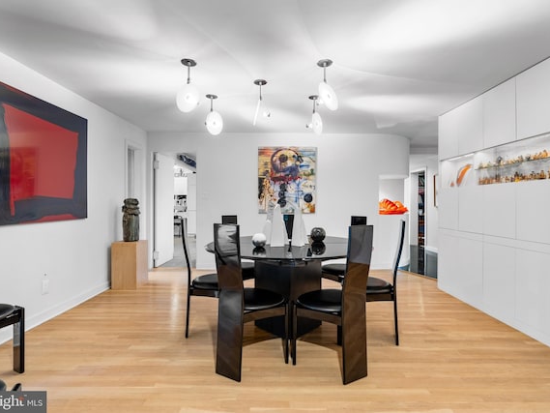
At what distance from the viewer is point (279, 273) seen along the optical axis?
2.97 meters

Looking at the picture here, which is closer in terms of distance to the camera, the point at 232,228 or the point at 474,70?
the point at 232,228

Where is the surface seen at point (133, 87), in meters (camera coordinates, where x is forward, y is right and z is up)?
(3.78, -1.47, 1.24)

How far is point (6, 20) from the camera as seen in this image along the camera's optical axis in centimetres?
243

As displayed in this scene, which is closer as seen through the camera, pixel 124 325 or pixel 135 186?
pixel 124 325

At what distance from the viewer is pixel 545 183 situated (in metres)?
2.86

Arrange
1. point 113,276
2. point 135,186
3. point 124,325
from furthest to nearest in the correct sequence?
point 135,186
point 113,276
point 124,325

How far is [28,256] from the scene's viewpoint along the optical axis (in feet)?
10.7

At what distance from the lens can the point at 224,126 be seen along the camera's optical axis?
563 centimetres

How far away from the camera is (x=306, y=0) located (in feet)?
6.90

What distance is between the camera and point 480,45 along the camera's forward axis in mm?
2656

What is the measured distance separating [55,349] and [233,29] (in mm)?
2745

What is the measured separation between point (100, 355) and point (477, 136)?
13.8 ft

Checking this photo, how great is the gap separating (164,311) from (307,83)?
2786 millimetres

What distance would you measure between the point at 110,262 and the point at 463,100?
16.0ft

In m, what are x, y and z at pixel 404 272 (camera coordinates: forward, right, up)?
(5.96, 2.20, -1.12)

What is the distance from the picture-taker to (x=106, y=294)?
452cm

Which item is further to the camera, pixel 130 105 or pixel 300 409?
pixel 130 105

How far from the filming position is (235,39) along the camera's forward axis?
2.64 meters

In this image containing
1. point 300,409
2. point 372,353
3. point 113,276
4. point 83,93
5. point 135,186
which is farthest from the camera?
point 135,186

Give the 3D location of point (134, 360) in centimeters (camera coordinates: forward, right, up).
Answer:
(263, -101, -112)

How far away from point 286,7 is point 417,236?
27.8 feet

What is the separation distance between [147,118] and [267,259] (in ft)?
12.0
